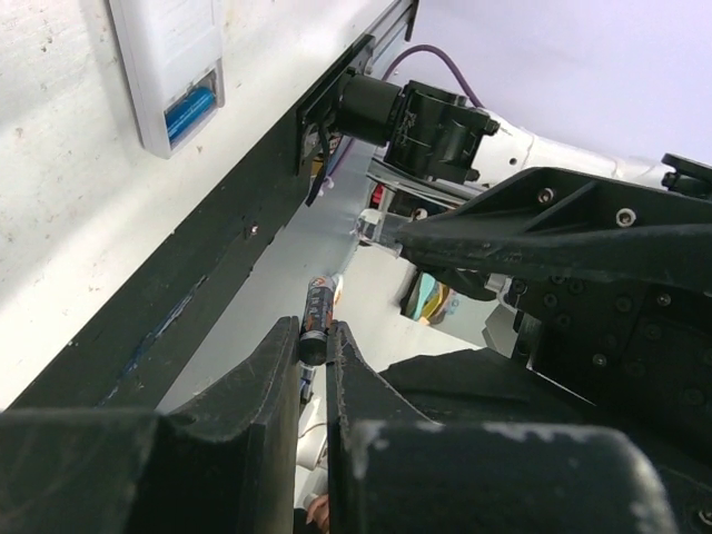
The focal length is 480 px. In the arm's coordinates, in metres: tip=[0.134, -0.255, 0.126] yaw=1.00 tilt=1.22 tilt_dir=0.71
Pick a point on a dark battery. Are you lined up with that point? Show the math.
Dark battery: at (317, 314)
Going straight down, the gripper lands at: (1, 206)
Error right in the image: about 0.004 m
Error up in the image: about 0.004 m
Image right, in the arm's axes = (cos(yaw), sin(yaw)) = (cos(1.00), sin(1.00)) = (0.540, 0.841)
Image up, in the arm's axes = (-sin(yaw), cos(yaw)) = (-0.841, 0.540)
Move = error right * image right + error up * image up = 0.004 * (0.540, 0.841) + 0.004 * (-0.841, 0.540) = (-0.001, 0.006) m
New position = tip + move = (0.134, -0.255) + (-0.001, 0.006) = (0.133, -0.249) m
Length of the move = sqrt((-0.001)^2 + 0.006^2) = 0.006 m
Lined up (within 0.02 m)? 0.006 < 0.02, so yes
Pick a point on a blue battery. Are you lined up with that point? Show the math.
Blue battery: at (189, 109)
Going straight down, the gripper lands at: (1, 206)
Error right in the image: about 0.093 m
Error up in the image: about -0.040 m (as if seen from straight overhead; perspective puts the point's pixel above the landing spot)
Image right, in the arm's axes = (cos(yaw), sin(yaw)) = (cos(1.00), sin(1.00)) = (0.540, 0.841)
Image up, in the arm's axes = (-sin(yaw), cos(yaw)) = (-0.841, 0.540)
Move = error right * image right + error up * image up = 0.093 * (0.540, 0.841) + (-0.040) * (-0.841, 0.540) = (0.084, 0.057) m
New position = tip + move = (0.134, -0.255) + (0.084, 0.057) = (0.218, -0.198) m
Length of the move = sqrt(0.084^2 + 0.057^2) = 0.102 m
Lined up (within 0.02 m)? 0.102 >= 0.02, so no
